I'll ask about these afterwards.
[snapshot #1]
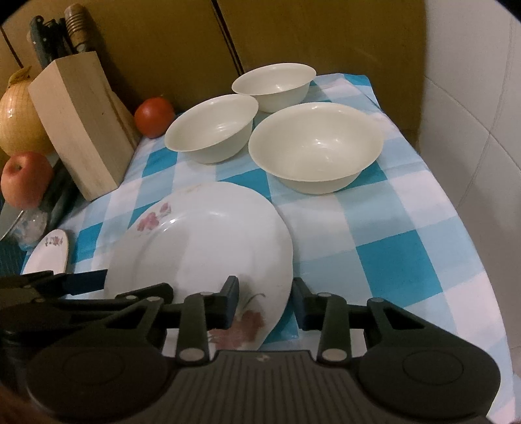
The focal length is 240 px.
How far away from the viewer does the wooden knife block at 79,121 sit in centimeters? I'd estimate 22.6 centimetres.
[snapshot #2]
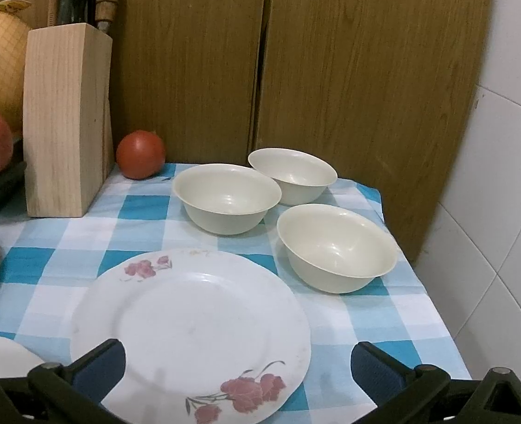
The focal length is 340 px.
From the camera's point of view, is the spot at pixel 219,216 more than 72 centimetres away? No
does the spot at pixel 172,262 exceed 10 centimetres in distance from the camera Yes
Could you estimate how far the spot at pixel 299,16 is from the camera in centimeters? It's roughly 42.0 centimetres from the lens.
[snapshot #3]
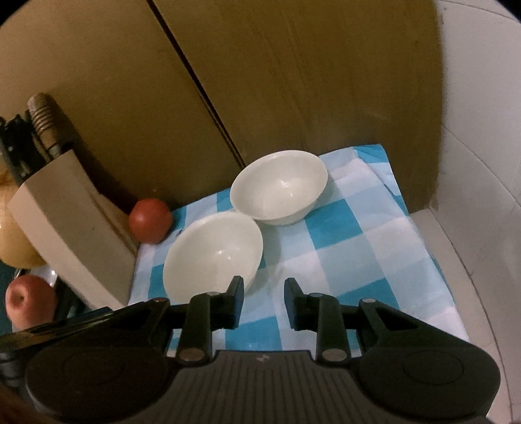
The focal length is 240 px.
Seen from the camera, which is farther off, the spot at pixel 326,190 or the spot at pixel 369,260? It would be the spot at pixel 326,190.
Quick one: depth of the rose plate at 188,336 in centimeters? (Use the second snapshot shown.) Somewhere near 23.5 centimetres.
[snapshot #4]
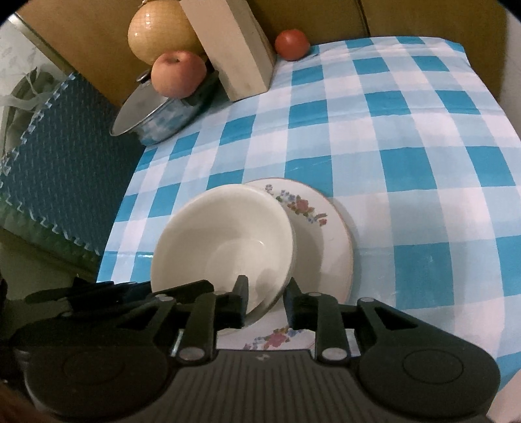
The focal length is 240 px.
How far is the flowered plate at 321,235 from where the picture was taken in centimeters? It's about 19.1 centimetres away.
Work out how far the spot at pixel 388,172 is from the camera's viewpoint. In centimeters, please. About 21.5 centimetres.
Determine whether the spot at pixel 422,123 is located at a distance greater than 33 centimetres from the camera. No
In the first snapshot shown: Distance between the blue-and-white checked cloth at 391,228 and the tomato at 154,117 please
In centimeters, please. They're about 35.2 centimetres apart.
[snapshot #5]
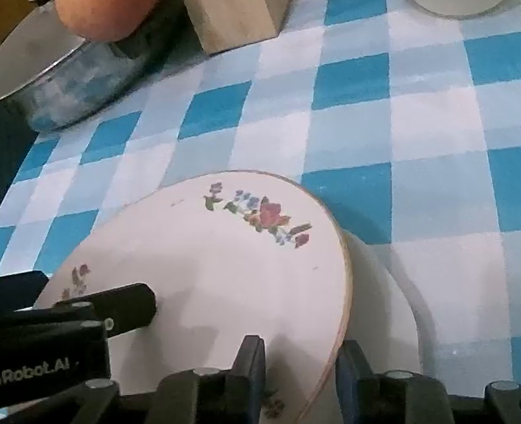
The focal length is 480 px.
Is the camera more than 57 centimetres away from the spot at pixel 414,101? No
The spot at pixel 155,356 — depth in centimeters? The spot at pixel 155,356 sits about 18.1 centimetres away.
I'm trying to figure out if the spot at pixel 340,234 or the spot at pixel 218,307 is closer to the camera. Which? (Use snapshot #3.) Pretty sure it's the spot at pixel 218,307.
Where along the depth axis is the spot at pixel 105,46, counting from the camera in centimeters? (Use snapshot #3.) It's 18.6 centimetres away.
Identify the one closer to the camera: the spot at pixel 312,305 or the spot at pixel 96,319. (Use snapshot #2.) the spot at pixel 96,319
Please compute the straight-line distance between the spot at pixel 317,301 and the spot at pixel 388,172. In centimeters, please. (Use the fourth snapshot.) Approximately 18.1 centimetres.
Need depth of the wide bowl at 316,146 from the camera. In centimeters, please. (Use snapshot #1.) 22.9 centimetres.
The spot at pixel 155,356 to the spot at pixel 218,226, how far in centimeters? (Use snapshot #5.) Close to 5.9 centimetres.
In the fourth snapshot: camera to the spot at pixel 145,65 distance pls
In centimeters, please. It's about 48.5 centimetres away.
